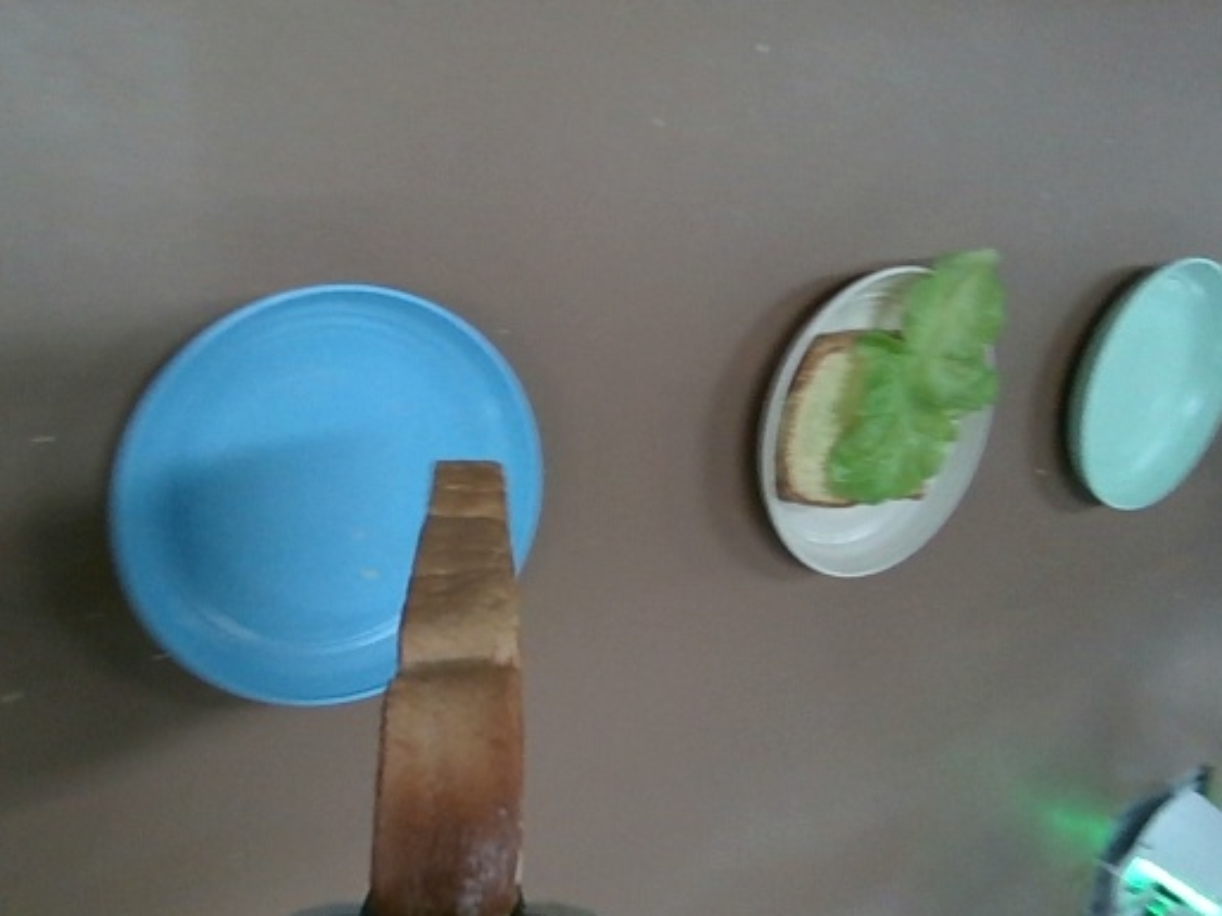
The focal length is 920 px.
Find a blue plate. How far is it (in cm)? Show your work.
Pixel: (278, 449)
Opposite edges: (153, 632), (484, 340)
Apparent size = √((484 - 153)² + (632 - 340)²) = 441 px
Physical size ≈ 19.9 cm
Distance from the camera = focal length × physical size / apparent size = 920 × 19.9 / 441 = 41.5 cm
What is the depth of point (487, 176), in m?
0.434
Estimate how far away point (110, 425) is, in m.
0.389
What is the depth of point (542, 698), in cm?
54.3
